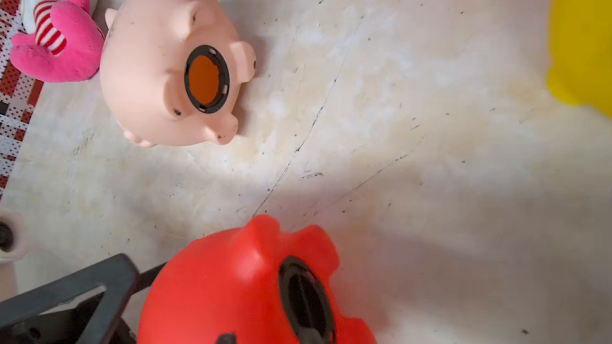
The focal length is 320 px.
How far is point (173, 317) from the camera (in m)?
0.13
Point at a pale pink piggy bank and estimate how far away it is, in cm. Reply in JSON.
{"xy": [177, 63], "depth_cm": 20.9}
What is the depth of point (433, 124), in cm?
19.2
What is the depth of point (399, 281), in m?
0.18
